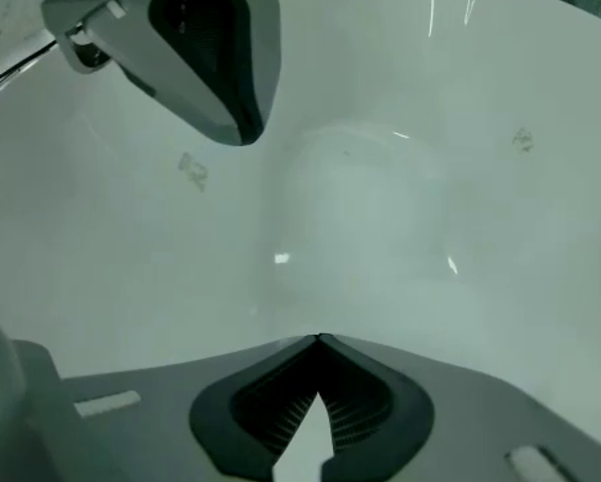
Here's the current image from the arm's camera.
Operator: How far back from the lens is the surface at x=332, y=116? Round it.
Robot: 54cm
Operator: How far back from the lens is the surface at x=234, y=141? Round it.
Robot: 10cm
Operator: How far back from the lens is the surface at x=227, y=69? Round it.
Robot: 8cm
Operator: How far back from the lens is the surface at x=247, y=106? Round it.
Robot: 9cm
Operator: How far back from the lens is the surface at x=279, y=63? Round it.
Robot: 9cm
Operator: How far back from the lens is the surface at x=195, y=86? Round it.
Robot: 7cm
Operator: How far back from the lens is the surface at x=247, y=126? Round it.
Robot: 9cm
